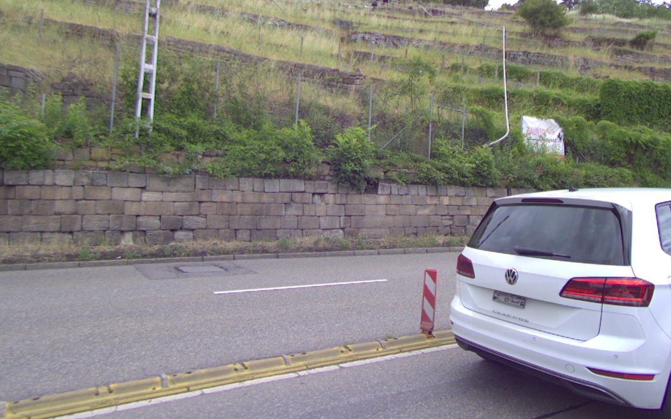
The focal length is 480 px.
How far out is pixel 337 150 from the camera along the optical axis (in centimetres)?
1276

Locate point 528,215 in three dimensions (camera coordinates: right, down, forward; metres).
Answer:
(1.13, 0.03, 2.84)

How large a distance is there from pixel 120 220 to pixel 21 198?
1.76 m

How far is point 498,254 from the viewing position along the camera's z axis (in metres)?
2.81

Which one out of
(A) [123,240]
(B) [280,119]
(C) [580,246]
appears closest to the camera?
(C) [580,246]

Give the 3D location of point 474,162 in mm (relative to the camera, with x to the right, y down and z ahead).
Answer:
(4240, -1377, 14776)

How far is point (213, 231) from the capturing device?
35.6 feet

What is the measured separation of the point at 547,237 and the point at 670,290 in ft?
3.03

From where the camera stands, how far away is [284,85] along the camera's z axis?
43.1 feet

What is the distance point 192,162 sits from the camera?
1070cm

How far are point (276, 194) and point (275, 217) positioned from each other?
0.55 m

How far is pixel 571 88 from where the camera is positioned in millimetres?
23677

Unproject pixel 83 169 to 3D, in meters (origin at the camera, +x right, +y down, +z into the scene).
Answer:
(-5.02, -0.78, 9.57)

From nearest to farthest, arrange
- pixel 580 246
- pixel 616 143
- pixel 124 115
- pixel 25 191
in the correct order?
pixel 580 246, pixel 25 191, pixel 124 115, pixel 616 143

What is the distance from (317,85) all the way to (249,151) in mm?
3428

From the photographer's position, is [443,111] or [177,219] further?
[443,111]

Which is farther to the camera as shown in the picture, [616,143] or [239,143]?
[616,143]

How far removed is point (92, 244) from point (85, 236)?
0.19 meters

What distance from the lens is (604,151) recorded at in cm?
1936

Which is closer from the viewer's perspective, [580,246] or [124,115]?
[580,246]

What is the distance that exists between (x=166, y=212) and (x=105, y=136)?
207 centimetres

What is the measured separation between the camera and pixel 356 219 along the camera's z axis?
1274 cm

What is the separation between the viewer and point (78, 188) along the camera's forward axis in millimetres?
9530
